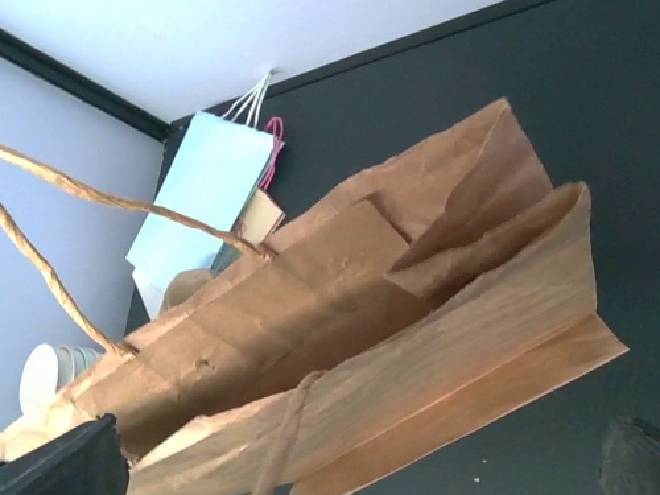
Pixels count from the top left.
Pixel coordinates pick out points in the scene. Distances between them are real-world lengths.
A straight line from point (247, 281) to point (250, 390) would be 6 centimeters long.
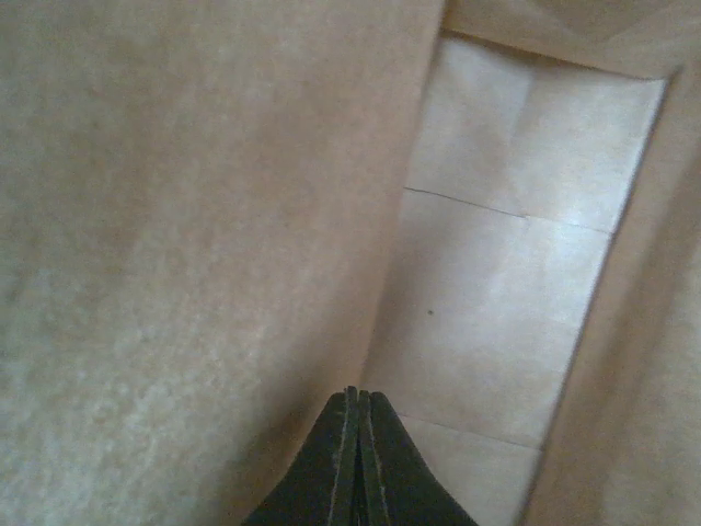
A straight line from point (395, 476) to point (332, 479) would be 1 centimeter long.
